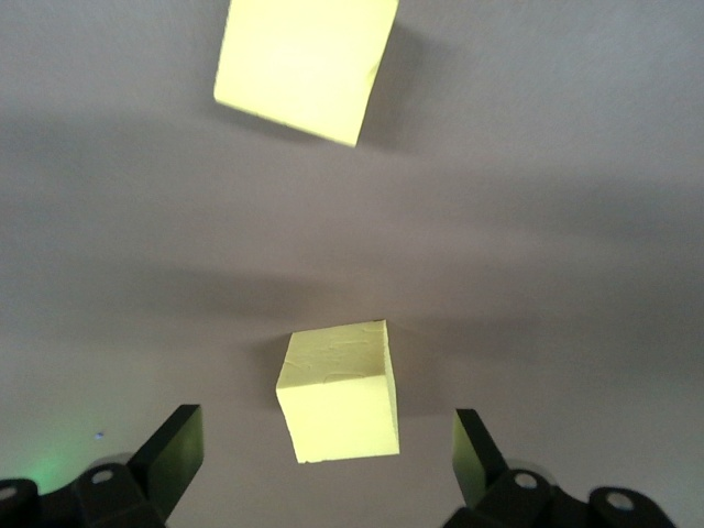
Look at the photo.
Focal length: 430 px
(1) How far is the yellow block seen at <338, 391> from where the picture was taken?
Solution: Its depth is about 23.8cm.
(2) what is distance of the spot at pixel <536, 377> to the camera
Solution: Somewhere near 29.9cm.
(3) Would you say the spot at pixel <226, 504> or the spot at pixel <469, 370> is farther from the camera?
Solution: The spot at pixel <226, 504> is further.
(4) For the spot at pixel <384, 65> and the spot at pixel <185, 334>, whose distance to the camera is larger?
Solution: The spot at pixel <185, 334> is farther.
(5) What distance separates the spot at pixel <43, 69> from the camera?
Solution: The camera is 23.0cm from the spot at pixel <43, 69>.
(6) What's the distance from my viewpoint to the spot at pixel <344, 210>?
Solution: Its depth is about 25.7cm.
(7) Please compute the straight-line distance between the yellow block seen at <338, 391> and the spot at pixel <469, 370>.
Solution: Roughly 10.8cm.
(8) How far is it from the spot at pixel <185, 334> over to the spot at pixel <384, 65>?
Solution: Somewhere around 21.5cm.
